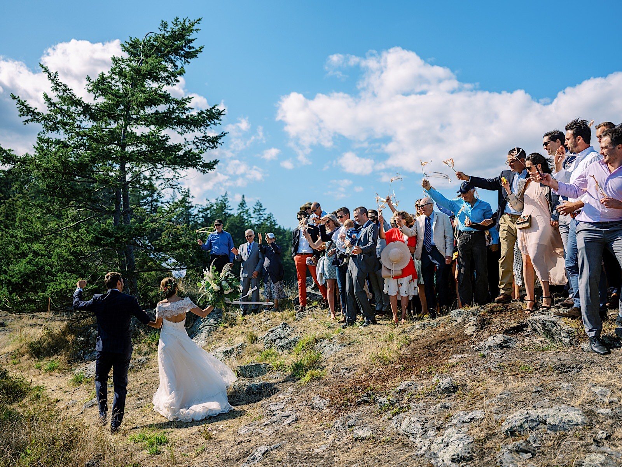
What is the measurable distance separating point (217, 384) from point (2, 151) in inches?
436

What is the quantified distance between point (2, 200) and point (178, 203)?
1828cm

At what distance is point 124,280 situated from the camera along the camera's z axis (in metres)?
14.8

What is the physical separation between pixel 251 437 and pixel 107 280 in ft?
10.3

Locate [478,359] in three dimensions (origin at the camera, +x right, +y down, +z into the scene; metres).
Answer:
(2.15, 1.61, 5.99)

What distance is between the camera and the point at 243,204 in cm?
5959

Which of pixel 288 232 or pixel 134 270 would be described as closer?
pixel 134 270

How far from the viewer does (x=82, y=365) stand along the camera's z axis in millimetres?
13000

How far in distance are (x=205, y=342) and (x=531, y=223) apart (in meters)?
8.72

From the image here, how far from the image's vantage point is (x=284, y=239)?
2322 inches

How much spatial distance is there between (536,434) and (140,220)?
53.9ft

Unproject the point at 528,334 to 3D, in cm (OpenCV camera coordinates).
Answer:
(294, 136, 631)

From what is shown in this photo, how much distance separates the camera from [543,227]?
680 cm

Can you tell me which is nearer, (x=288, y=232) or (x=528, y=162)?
(x=528, y=162)

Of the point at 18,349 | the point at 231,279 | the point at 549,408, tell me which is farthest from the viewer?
the point at 18,349

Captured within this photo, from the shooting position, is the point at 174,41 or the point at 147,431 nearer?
the point at 147,431

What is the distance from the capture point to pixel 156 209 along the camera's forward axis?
1565 cm

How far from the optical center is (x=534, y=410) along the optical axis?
14.0 ft

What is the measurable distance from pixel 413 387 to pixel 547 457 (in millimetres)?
2167

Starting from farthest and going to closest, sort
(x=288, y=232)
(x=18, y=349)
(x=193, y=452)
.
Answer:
(x=288, y=232), (x=18, y=349), (x=193, y=452)

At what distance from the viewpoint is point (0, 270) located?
49.4ft

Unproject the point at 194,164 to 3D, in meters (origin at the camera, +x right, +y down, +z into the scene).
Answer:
(-3.90, -2.31, 15.73)

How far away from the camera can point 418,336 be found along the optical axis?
25.8 feet
